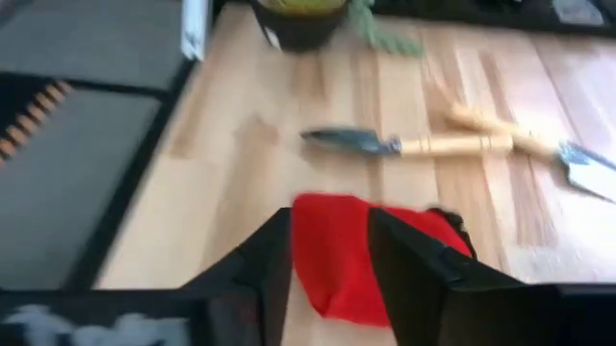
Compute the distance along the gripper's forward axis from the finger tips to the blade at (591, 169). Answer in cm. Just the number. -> 15.1
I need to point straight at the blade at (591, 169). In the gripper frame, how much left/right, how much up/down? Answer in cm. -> right 23.0, down 3.6
